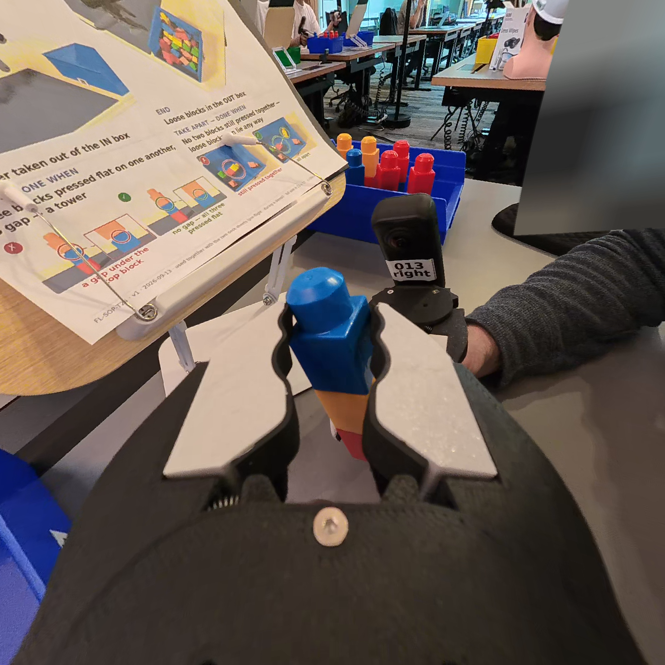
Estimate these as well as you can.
[request] Guess how far the blue bin seen at (346, 218) is from the lens. Give it in centimeters. Just the number.
[reply] 49.6
[request] Need depth of the yellow block seen at (345, 406) from the camera. Give it in centimeters. Just the number.
[reply] 15.1
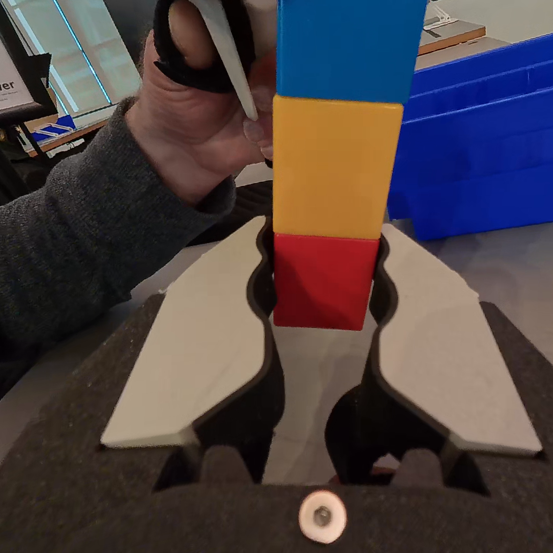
[request] Guess how far the yellow block seen at (333, 166) is from the lens. Give it in centimeters. Just the number.
[reply] 9.7
[request] Need depth of the red block seen at (320, 281) from the camera. Give it in centimeters. Just the number.
[reply] 11.9
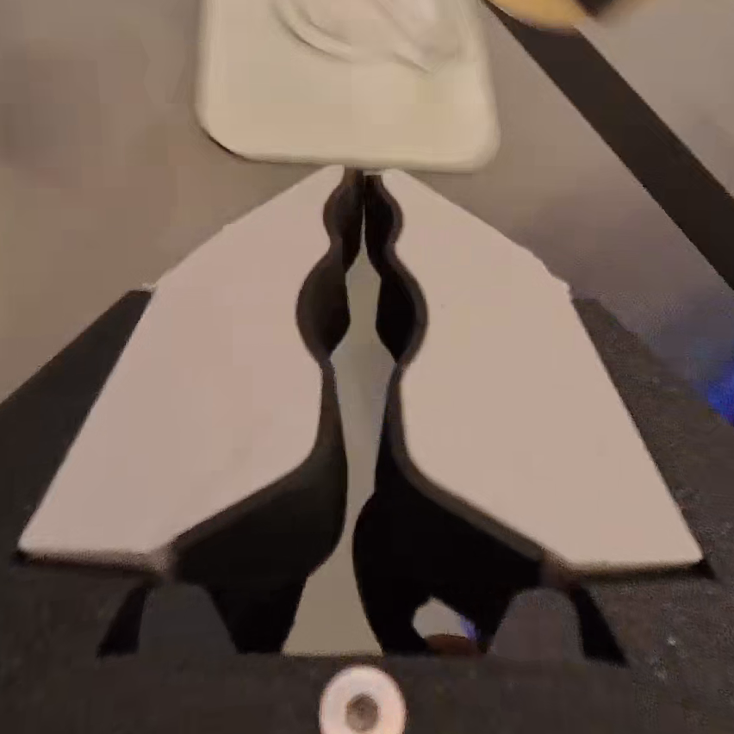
[request] Guess how far the surface at (58, 580) is from the lens. Give it in centimeters. Just the number.
[reply] 6.6
[request] Need depth of the surface at (107, 345) from the camera. Give it in centimeters. Just the number.
[reply] 8.6
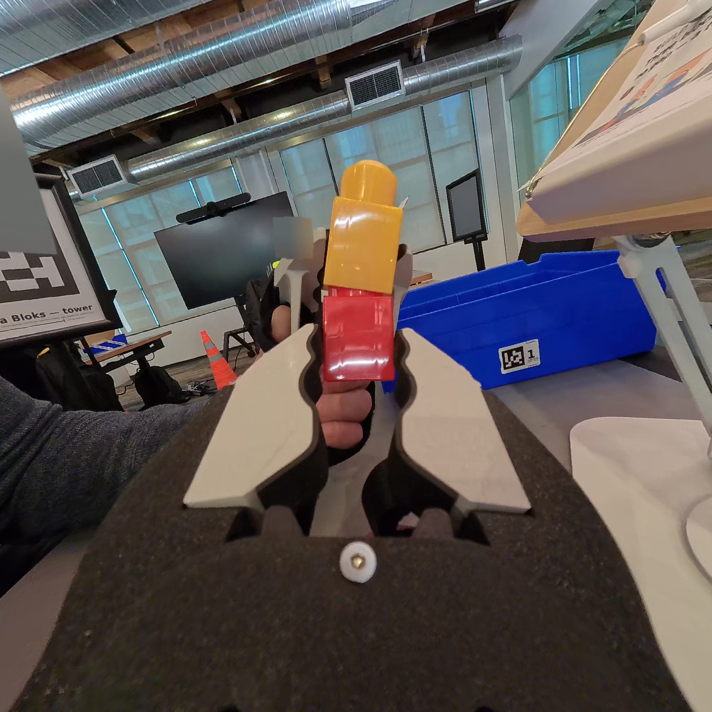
[request] Guess how far the red block seen at (357, 339) is from the lens. Give it in centimeters. Just the number.
[reply] 13.0
[request] Need depth of the surface at (590, 277) from the camera. Give it in centimeters. Just the number.
[reply] 27.8
